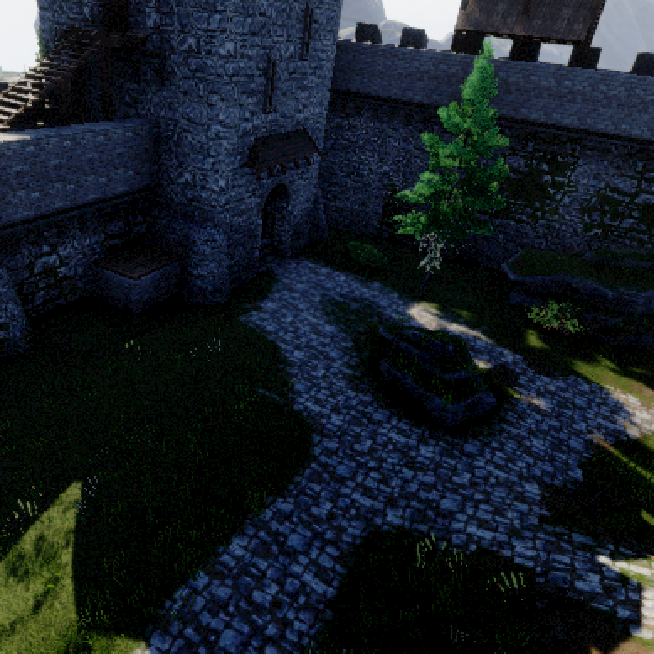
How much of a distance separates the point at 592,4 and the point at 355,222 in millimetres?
15811

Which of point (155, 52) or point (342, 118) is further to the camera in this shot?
point (342, 118)

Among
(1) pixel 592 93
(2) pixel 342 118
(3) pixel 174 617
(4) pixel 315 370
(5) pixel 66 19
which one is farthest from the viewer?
(2) pixel 342 118

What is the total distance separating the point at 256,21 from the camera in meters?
20.1

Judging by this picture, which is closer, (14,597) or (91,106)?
(14,597)

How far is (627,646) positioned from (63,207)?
760 inches

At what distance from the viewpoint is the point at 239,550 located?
1208cm

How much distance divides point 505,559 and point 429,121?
25.0m

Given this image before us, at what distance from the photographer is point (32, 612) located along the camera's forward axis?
10.2m

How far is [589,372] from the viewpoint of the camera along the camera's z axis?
22.3 m

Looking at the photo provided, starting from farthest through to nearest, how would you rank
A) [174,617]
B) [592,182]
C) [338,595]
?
[592,182], [338,595], [174,617]

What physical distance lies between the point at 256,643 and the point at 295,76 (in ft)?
72.5

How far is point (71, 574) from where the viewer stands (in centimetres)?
1094

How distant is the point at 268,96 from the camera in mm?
22331

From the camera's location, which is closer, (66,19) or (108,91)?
(108,91)

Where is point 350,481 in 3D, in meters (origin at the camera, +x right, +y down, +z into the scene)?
(0.56, 4.14, 14.55)

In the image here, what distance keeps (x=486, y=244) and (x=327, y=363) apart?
652 inches

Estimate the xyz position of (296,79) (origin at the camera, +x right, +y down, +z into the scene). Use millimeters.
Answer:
(-1464, -11155, 24293)

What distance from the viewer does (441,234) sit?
76.8 ft

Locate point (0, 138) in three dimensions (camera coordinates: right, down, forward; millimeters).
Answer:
(-10085, -5809, 15566)

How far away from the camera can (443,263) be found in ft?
102

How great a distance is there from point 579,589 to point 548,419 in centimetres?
840

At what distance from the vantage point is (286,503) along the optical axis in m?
13.5
